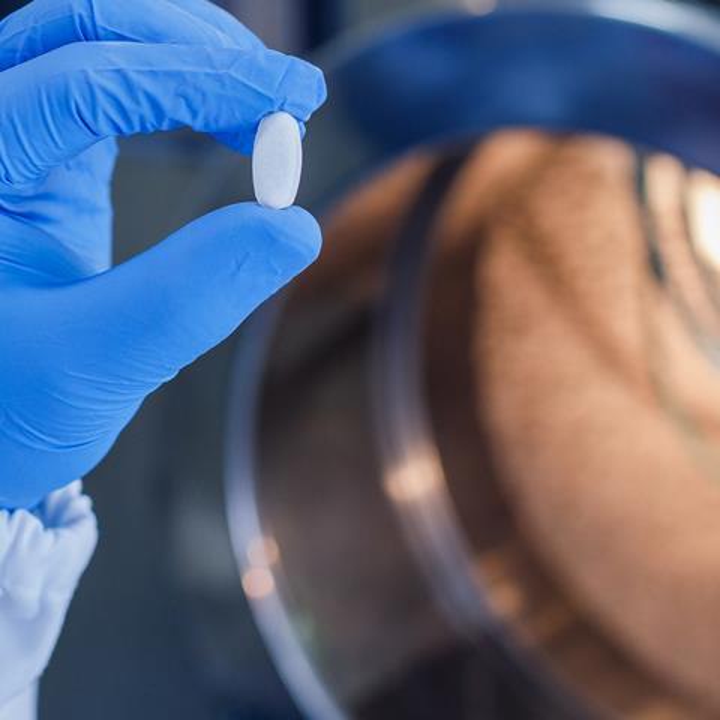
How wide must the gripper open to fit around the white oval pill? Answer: Approx. 10 mm
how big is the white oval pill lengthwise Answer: Approx. 19 mm
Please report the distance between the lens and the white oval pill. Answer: Approx. 401 mm
